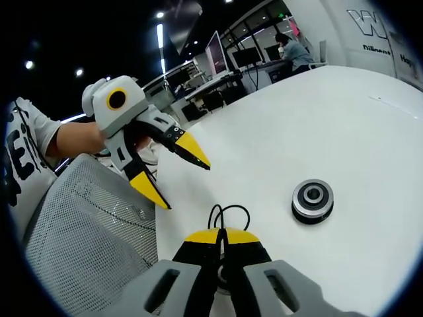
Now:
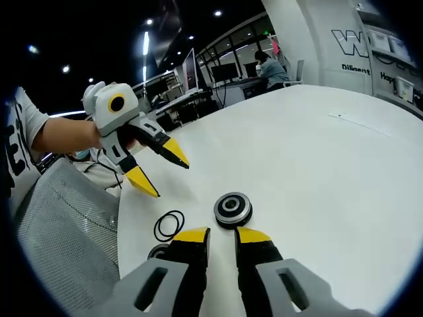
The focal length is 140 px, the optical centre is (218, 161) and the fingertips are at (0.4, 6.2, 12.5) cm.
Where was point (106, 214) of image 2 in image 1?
[136, 208]
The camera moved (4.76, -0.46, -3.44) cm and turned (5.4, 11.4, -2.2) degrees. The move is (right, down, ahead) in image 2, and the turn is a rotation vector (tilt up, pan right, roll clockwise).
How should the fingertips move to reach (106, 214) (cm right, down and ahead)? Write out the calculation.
In image 1: (136, 208)
Lens distortion: too large to triangulate
Estimated depth ≈ 21.1 cm
Right of the camera ≈ -24.1 cm
Down from the camera ≈ 11.3 cm
From the fingertips = (right, down, depth) - fingertips = (-24.1, 11.3, 21.1) - (0.4, 6.2, 12.5) = (-24.5, 5.1, 8.6) cm
Would the fingertips close on that exact spot? no
